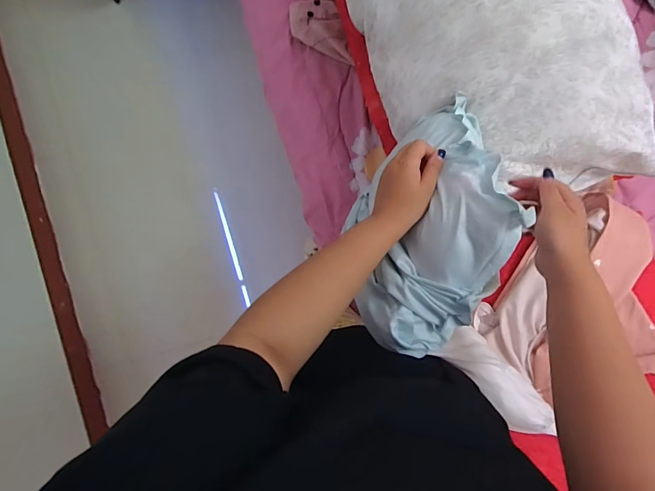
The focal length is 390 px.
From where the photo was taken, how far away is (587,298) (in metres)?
0.371

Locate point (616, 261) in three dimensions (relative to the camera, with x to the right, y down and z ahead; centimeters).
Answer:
(48.9, 2.8, 66.3)

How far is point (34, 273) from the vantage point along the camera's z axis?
1.233 m

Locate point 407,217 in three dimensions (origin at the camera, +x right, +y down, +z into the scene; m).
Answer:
(0.091, -0.032, 0.448)

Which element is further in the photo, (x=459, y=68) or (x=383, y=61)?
(x=383, y=61)

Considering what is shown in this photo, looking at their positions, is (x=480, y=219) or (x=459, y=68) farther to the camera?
(x=459, y=68)

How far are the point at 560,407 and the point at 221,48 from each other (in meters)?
1.967

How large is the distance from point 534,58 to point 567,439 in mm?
460

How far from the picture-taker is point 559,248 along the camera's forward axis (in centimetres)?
39.1

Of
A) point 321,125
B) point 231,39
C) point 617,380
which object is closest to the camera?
point 617,380

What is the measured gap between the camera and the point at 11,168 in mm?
1264

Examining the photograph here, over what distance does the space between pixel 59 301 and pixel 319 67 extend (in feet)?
3.926

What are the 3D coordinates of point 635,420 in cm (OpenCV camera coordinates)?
(25.6, 14.6, 32.6)

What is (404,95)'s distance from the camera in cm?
59.5

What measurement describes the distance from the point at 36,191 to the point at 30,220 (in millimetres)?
122

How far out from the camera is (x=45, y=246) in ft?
4.418

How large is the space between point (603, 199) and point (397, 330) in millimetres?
508

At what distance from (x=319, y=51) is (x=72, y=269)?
4.095ft

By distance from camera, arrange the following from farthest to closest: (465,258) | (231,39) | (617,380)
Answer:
1. (231,39)
2. (465,258)
3. (617,380)

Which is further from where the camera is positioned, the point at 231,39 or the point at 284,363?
the point at 231,39

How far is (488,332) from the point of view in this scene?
72.1 cm

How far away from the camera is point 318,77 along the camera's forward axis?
2.621ft

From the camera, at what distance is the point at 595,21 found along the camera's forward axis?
0.506m
